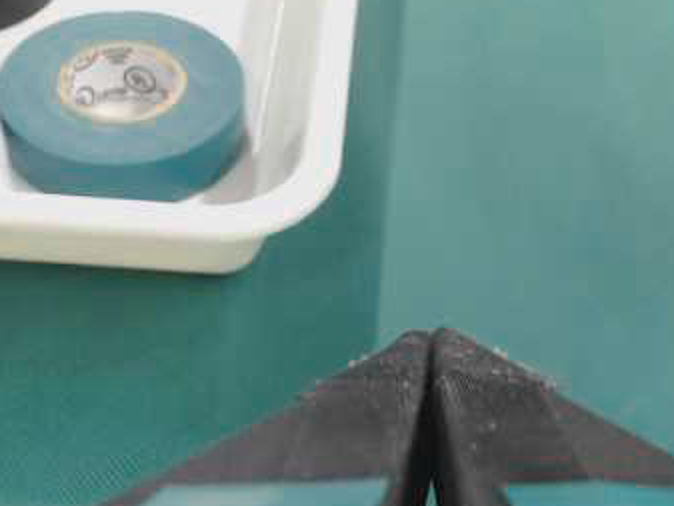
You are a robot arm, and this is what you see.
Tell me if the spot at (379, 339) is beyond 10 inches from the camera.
Yes

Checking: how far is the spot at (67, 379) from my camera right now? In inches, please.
12.1 inches

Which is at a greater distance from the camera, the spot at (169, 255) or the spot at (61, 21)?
The spot at (61, 21)

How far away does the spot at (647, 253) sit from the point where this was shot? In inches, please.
13.8 inches

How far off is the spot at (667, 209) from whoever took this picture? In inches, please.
14.3 inches

